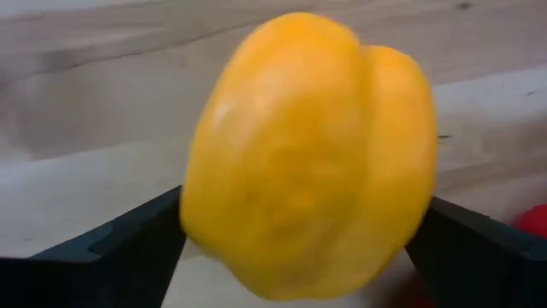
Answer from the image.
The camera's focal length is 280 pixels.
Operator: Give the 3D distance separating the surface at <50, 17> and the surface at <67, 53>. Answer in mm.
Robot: approx. 15 mm
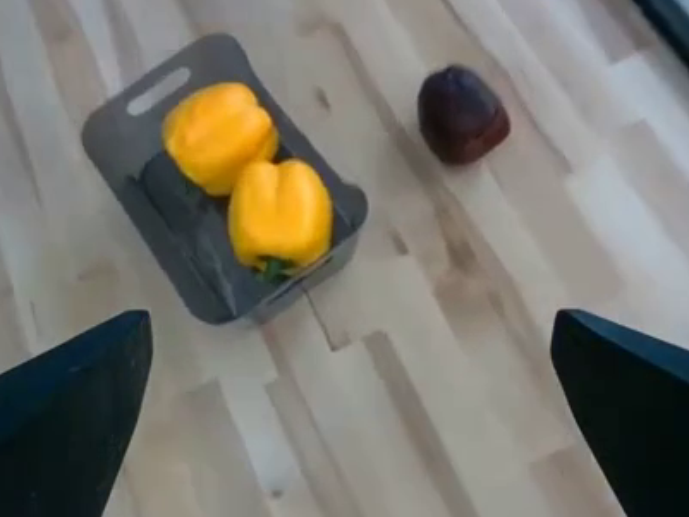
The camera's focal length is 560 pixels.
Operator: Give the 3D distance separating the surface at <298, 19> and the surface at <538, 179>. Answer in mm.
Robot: approx. 258 mm
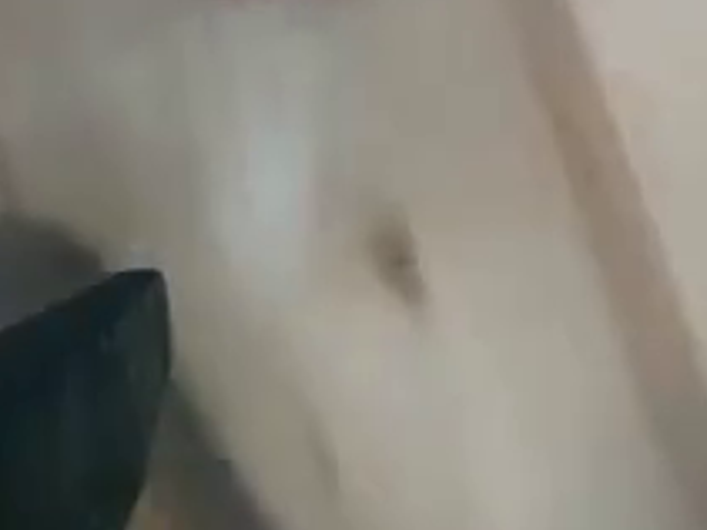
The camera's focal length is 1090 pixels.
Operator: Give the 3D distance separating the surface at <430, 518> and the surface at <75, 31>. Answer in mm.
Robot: approx. 119 mm
